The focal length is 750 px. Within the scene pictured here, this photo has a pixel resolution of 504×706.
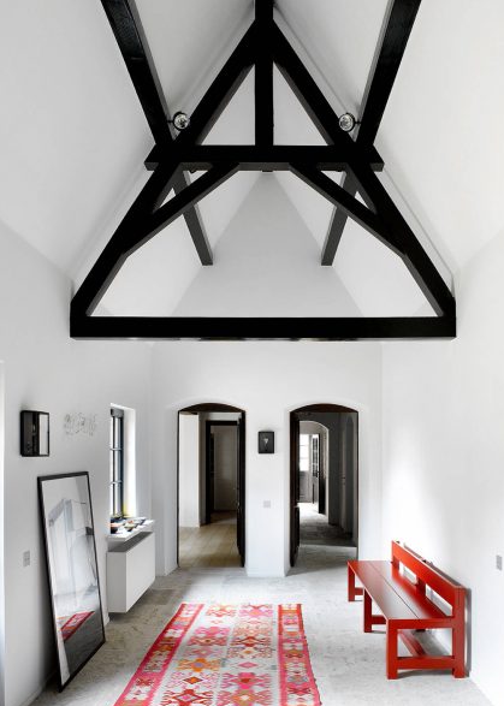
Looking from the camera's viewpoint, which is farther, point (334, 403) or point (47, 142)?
point (334, 403)

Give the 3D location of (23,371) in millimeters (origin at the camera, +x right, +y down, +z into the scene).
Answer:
(-1518, 120, 5013)

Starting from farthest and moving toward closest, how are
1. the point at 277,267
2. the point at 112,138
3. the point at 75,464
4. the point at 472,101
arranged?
the point at 277,267 > the point at 75,464 > the point at 112,138 > the point at 472,101

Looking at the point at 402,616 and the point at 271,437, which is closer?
the point at 402,616

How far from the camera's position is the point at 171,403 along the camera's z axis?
9.68 metres

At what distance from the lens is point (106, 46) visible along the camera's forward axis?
4.43 meters

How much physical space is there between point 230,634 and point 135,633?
2.85 ft

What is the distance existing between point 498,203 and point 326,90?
2013 mm

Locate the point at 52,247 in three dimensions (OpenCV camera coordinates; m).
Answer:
(-1.44, -0.76, 5.43)

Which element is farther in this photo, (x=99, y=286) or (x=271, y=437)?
(x=271, y=437)

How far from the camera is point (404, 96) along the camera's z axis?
15.9 feet

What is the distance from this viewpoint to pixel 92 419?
6782 millimetres

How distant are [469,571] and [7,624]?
128 inches

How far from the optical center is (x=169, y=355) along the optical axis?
973cm

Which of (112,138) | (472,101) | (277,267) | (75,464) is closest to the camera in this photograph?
(472,101)

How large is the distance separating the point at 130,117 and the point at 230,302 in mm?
4181

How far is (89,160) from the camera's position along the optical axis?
509 cm

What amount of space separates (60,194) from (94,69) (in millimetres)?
905

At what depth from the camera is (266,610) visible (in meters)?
7.61

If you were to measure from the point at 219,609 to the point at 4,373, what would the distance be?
4037mm

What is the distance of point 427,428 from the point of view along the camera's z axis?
23.2 ft

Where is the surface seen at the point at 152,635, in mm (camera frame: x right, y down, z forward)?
(-886, 2509, 6709)

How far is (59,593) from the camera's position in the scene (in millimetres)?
5492
